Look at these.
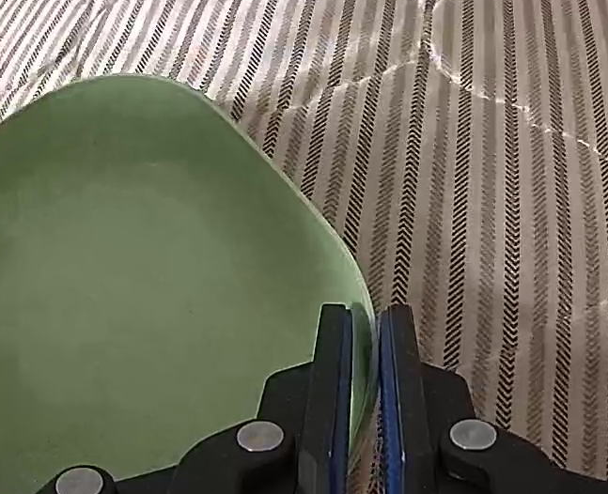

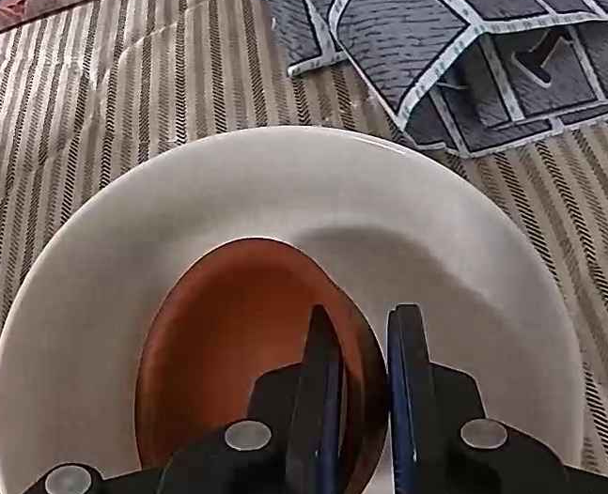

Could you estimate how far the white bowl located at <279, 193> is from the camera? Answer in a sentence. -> I'd estimate 13.7 cm.
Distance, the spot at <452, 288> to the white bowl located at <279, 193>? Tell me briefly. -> Around 4.6 cm, point to point.
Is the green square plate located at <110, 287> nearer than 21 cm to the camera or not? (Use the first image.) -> yes
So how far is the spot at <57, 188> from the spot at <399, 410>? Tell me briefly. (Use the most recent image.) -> approx 17.1 cm
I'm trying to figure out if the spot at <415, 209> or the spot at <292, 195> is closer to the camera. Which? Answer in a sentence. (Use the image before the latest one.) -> The spot at <292, 195> is closest.
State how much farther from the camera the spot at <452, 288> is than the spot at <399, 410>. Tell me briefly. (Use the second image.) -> by 3.3 cm
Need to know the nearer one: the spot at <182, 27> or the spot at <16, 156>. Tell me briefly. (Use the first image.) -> Closer: the spot at <16, 156>
